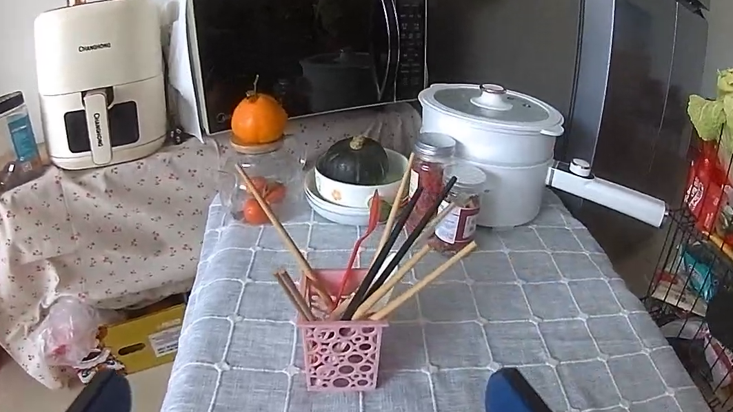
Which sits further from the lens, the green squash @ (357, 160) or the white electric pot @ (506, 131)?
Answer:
The green squash sits farther back.
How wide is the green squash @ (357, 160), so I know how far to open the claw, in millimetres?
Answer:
Something like 101 mm.
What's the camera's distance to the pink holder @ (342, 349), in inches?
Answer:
The depth is 14.5 in.
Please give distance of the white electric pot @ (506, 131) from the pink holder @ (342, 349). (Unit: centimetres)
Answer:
Approximately 36.5 cm.
